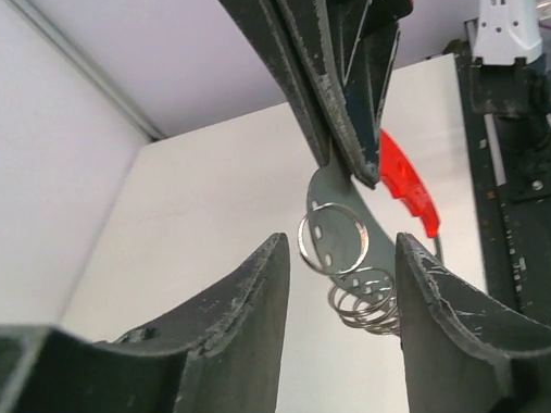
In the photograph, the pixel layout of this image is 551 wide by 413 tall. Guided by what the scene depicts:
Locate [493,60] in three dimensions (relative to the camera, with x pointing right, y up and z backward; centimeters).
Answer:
(23.7, 15.9, -47.3)

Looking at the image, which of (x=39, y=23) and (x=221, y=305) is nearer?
(x=221, y=305)

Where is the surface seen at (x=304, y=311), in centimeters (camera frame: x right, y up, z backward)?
(4.0, -13.6, -61.5)

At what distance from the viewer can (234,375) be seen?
0.253ft

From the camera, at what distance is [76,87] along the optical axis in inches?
38.81

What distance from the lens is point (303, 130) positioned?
0.573 ft

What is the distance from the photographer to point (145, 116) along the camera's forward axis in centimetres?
109.9

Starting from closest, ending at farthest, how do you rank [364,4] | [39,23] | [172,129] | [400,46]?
[364,4]
[400,46]
[39,23]
[172,129]

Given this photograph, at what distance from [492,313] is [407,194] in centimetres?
14.4

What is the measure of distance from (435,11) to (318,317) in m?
0.562

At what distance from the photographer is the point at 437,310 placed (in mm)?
83

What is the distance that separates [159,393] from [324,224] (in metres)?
0.100

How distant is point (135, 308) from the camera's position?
78.5 cm

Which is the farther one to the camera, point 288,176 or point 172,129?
point 172,129

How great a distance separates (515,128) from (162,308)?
0.571 meters

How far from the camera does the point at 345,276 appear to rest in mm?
149

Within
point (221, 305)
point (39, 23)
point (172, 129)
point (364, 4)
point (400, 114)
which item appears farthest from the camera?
point (172, 129)

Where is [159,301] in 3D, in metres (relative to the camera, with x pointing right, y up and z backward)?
(-0.176, -0.147, -0.767)

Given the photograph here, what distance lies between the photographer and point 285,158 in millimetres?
821

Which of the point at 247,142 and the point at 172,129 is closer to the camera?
the point at 247,142

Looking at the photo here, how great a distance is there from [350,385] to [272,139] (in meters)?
0.483

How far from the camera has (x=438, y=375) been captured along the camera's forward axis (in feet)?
0.245

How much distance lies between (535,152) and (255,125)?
1.740 ft
